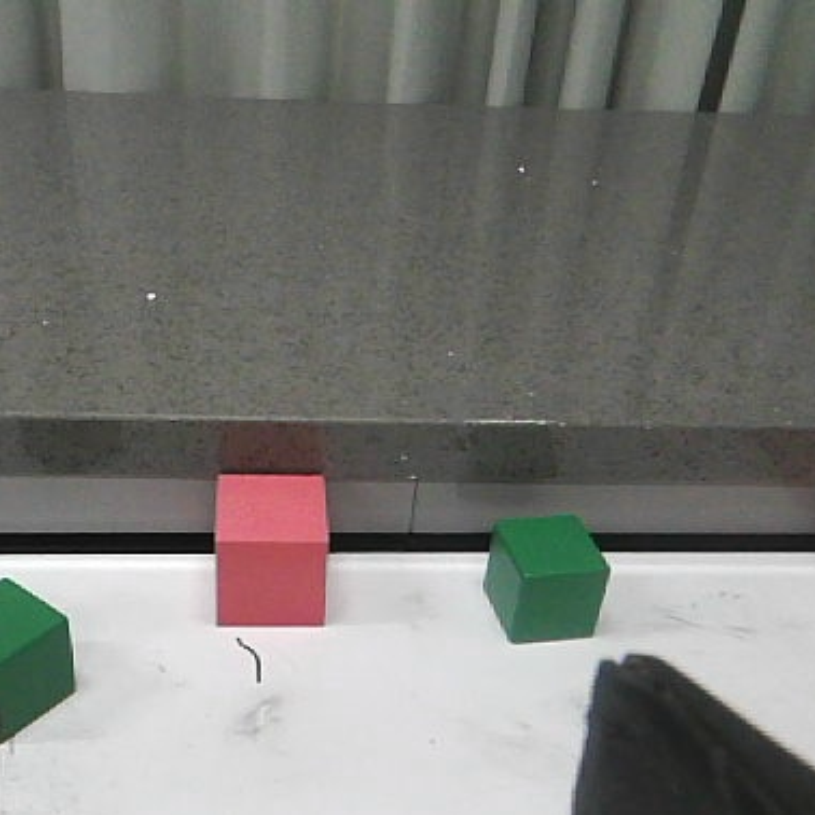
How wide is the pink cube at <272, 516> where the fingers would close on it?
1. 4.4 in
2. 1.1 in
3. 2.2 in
3.
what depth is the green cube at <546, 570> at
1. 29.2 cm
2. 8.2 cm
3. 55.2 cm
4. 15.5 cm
3.
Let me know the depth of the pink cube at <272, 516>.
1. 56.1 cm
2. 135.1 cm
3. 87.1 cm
1.
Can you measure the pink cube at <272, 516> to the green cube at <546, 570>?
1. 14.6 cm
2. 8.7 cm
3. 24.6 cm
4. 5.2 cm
1.
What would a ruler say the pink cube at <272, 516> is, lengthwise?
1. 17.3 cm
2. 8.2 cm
2.
